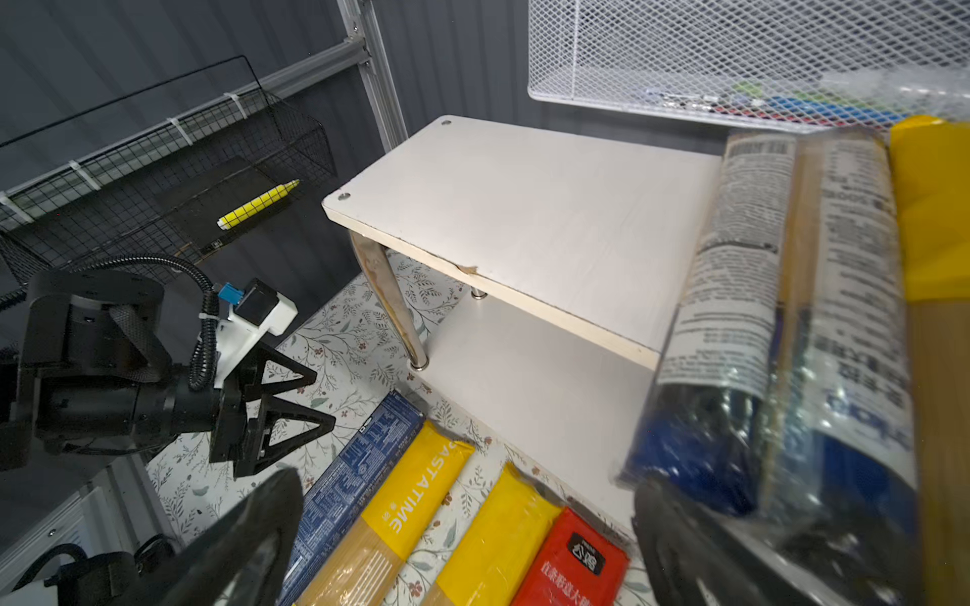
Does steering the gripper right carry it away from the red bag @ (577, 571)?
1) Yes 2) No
2
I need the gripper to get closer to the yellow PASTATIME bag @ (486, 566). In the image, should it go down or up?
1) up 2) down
2
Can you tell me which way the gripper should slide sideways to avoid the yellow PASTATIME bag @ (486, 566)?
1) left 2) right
1
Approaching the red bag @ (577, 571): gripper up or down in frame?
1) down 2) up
1
